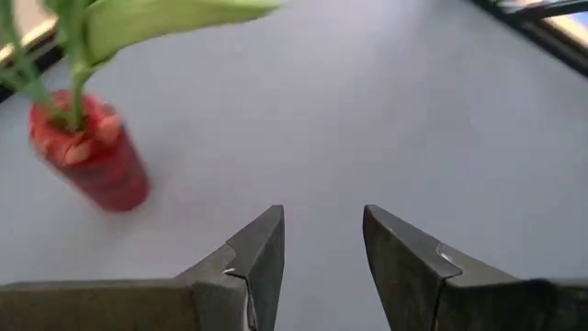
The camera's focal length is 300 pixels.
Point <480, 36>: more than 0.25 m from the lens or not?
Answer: yep
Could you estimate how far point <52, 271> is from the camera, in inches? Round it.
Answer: about 10 in
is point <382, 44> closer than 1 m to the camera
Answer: yep
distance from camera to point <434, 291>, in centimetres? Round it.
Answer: about 6 cm
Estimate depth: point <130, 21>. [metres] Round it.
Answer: about 0.11 m
